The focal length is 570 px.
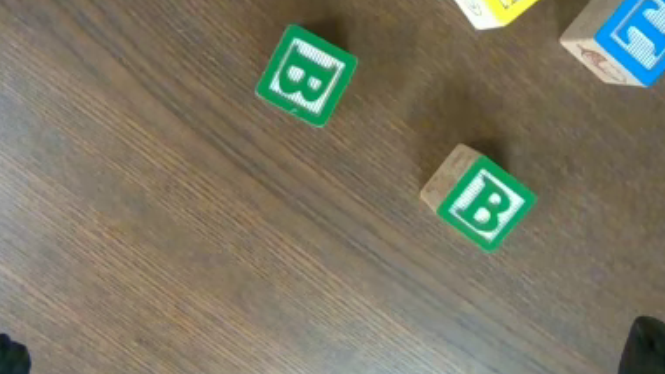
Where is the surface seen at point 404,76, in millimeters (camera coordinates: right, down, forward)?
(31, -48, 247)

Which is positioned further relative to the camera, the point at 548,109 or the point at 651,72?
the point at 548,109

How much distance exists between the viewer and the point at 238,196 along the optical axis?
255 mm

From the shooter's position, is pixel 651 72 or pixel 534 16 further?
pixel 534 16

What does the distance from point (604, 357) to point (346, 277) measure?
0.433 ft

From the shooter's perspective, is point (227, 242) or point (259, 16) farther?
point (227, 242)

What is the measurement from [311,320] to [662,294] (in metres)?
0.166

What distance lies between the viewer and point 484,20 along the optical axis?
227 millimetres

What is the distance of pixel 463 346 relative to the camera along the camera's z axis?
0.906 ft

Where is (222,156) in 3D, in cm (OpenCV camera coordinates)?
(-4.9, -1.4, 25.0)

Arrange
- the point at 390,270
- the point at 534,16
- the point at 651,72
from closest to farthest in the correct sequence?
the point at 651,72 → the point at 534,16 → the point at 390,270

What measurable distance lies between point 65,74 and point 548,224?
0.226 metres

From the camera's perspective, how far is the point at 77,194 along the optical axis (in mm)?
251

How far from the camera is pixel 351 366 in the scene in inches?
10.86

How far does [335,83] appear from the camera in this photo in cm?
21.6

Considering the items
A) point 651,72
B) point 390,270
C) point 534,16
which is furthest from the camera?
point 390,270

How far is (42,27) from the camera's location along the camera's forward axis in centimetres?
23.4

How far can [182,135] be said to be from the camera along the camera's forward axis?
0.248 meters

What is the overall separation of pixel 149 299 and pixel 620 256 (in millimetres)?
220

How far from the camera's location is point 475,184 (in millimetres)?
227

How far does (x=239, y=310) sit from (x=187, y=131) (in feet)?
0.284

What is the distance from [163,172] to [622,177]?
207 millimetres

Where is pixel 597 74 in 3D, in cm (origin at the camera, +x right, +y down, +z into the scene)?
(11.4, -4.9, 24.7)
